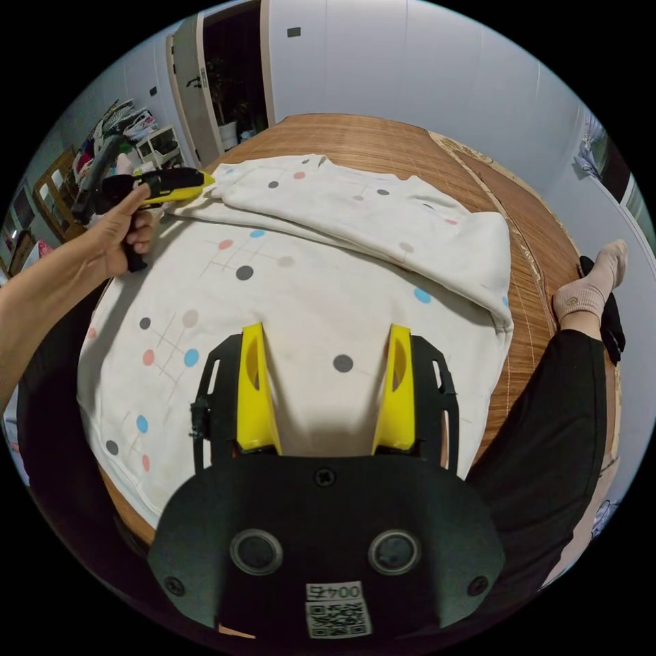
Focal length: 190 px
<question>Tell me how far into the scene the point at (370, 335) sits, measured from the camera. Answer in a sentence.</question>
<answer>Looking through the camera, the point at (370, 335) is about 220 millimeters away.</answer>
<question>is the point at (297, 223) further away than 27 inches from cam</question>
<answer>no</answer>
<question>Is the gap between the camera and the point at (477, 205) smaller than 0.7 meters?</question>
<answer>yes</answer>
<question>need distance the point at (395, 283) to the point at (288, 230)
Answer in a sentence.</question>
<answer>The point at (395, 283) and the point at (288, 230) sit about 193 millimeters from each other.</answer>
